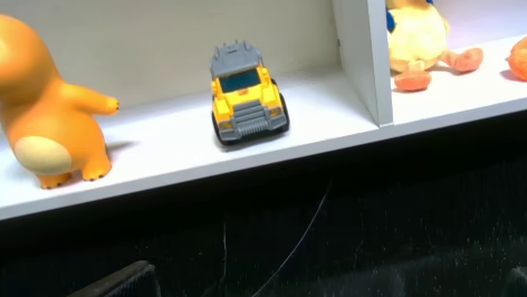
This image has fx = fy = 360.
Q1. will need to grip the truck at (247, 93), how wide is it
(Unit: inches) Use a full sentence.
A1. The real-world width of the truck at (247, 93) is close to 2.1 in.

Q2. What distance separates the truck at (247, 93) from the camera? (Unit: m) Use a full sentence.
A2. From the lens, the truck at (247, 93) is about 0.286 m away.

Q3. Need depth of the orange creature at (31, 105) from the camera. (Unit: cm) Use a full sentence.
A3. The camera sees the orange creature at (31, 105) at a depth of 26.7 cm.

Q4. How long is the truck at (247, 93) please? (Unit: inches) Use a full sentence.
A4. From one end to the other, the truck at (247, 93) is roughly 3.1 in.

